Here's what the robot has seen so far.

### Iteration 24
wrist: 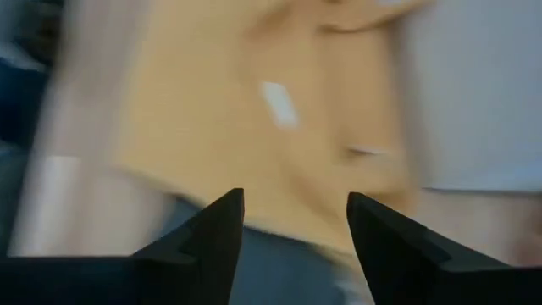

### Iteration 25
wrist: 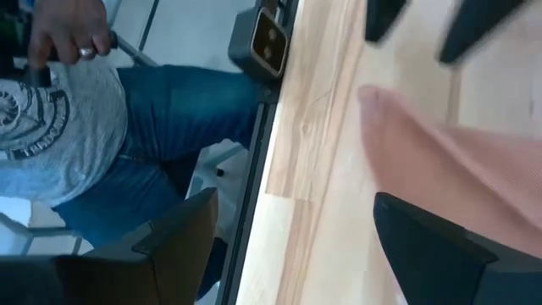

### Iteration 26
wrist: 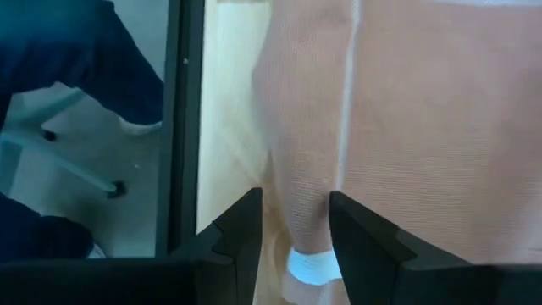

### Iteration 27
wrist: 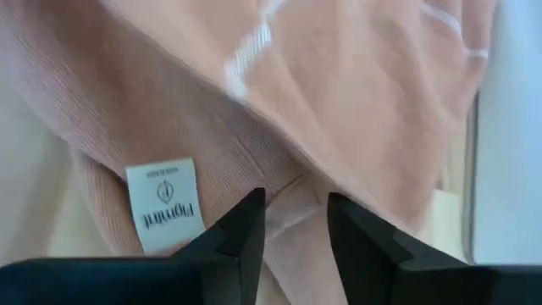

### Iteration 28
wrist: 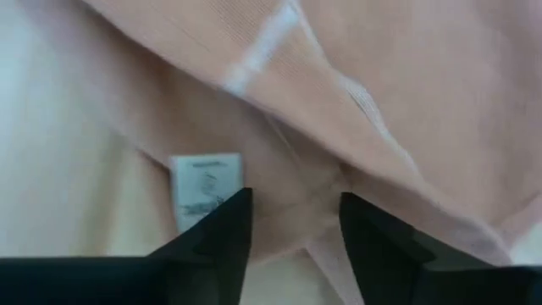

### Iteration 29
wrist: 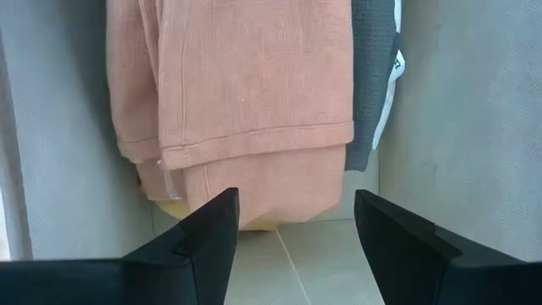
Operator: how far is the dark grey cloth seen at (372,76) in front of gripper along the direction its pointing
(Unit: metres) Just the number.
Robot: 0.134
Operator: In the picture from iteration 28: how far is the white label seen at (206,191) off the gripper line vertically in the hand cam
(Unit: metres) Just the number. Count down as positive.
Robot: -0.006
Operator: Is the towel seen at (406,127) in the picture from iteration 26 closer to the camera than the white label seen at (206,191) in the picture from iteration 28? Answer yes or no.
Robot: No.
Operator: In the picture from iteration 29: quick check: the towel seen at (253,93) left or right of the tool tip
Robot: left
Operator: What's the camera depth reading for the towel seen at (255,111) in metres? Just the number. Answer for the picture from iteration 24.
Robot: 0.315
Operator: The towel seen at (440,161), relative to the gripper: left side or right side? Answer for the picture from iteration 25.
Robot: right
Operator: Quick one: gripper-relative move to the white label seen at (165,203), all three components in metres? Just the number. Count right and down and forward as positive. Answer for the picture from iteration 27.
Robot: -0.053, 0.001, -0.001
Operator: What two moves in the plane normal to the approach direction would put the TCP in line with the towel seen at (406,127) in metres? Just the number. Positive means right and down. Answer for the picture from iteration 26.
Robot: 0.058, -0.020
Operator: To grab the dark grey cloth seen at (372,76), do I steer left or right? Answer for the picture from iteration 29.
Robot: right
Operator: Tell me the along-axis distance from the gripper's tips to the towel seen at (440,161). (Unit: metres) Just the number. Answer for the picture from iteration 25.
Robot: 0.066
